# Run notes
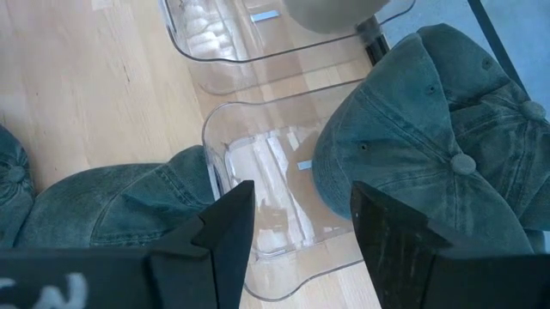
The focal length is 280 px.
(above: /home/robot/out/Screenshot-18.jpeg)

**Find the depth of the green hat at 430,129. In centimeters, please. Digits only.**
21.4

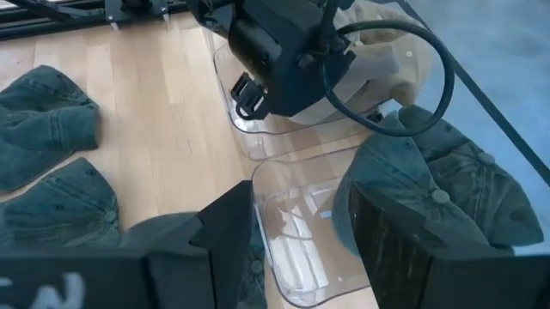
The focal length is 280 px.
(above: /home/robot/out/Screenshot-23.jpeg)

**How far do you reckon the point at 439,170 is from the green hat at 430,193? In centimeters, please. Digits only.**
3.3

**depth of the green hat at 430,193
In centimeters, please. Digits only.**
29.8

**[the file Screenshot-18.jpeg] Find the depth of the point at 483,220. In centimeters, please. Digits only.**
19.7

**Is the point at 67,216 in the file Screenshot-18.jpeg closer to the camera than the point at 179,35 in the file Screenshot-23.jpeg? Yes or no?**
Yes

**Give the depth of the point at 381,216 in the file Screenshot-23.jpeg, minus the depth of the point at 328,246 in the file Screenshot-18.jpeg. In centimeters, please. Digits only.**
-25.4

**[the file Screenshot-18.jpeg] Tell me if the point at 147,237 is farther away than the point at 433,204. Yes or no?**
Yes

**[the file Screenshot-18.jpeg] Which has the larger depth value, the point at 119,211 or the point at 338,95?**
point at 338,95

